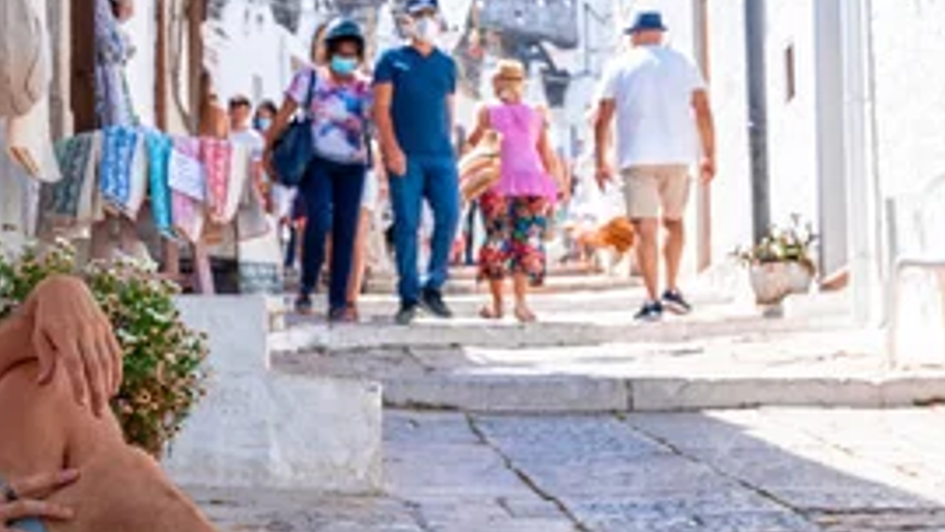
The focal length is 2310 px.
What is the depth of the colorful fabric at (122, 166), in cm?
875.8
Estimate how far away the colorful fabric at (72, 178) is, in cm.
851.6
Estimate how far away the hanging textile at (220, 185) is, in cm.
1075.0
